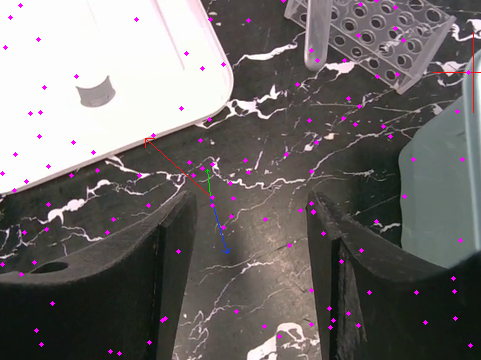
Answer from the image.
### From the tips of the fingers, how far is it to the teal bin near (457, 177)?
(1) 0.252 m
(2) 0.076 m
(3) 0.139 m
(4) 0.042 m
3

